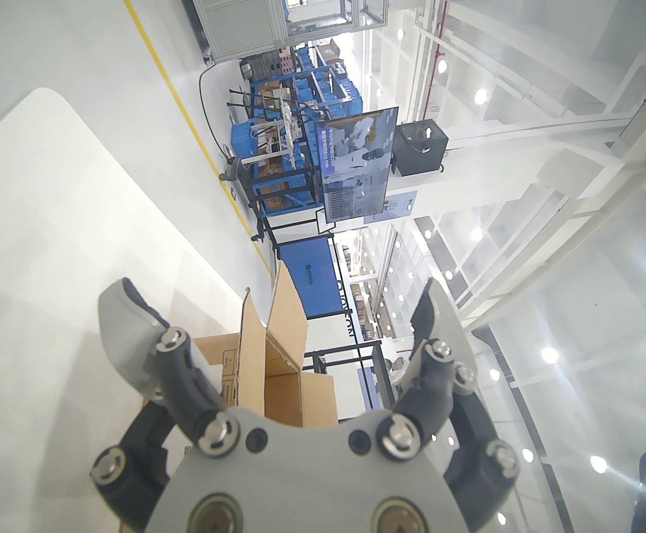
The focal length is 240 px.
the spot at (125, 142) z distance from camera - 121 cm
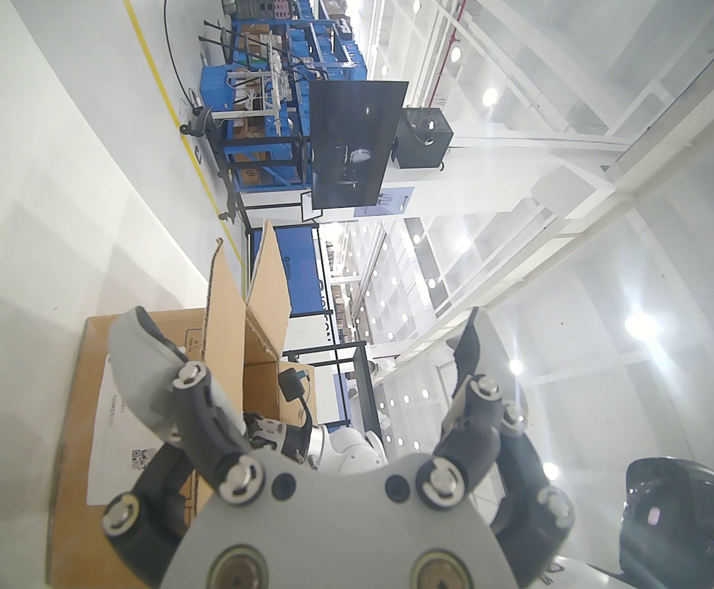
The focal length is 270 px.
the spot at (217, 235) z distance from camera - 270 cm
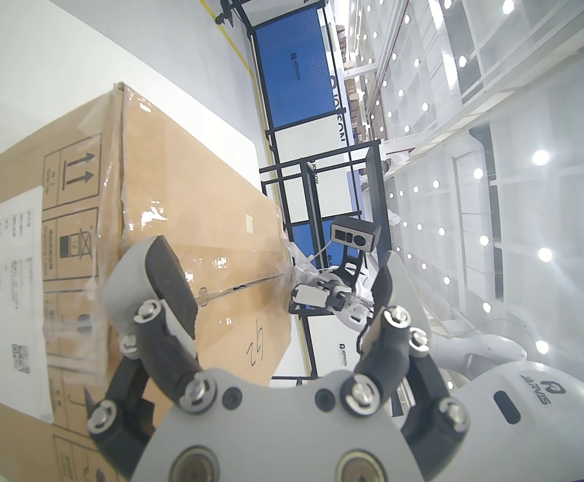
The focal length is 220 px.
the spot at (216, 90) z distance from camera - 192 cm
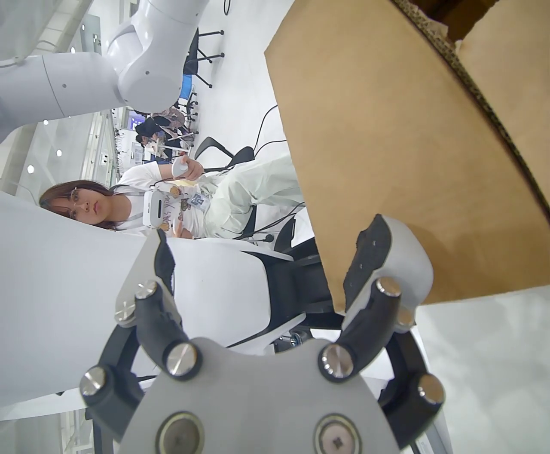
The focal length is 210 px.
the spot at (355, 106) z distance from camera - 14 cm
